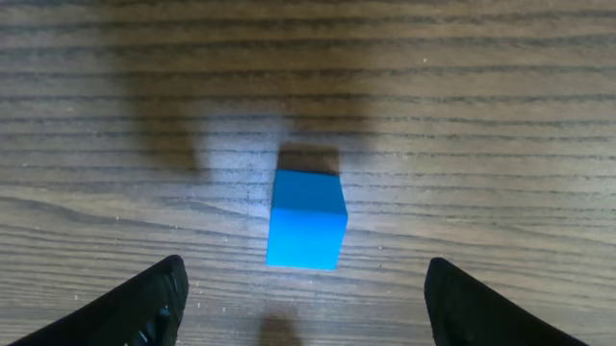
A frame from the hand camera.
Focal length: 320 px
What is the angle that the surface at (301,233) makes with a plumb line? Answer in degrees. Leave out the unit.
87
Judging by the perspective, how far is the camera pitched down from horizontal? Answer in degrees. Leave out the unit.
62
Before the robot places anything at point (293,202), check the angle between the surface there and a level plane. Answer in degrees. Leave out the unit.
85
